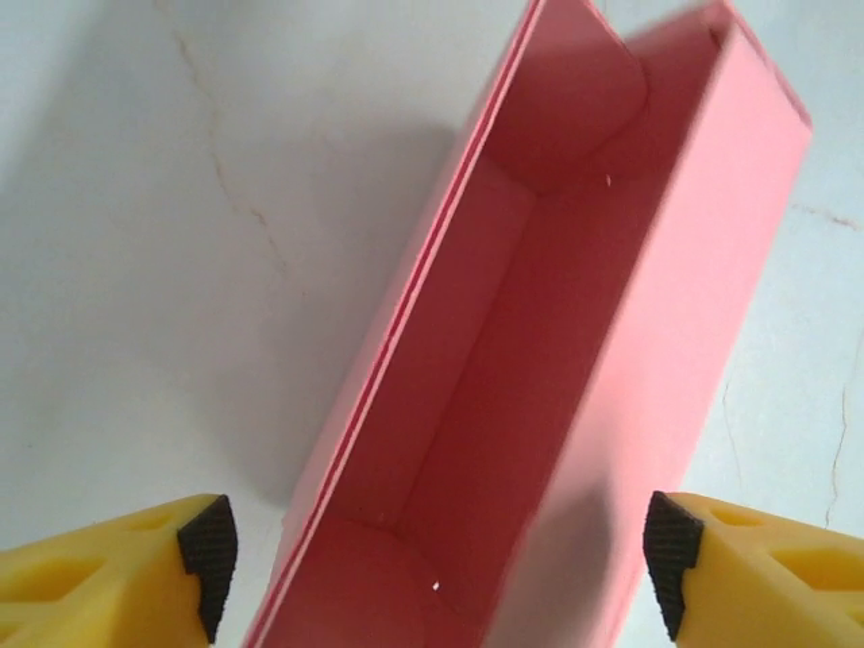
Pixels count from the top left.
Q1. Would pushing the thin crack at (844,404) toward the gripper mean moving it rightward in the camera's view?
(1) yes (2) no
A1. 2

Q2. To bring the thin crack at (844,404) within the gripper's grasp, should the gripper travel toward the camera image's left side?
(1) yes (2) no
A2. 2

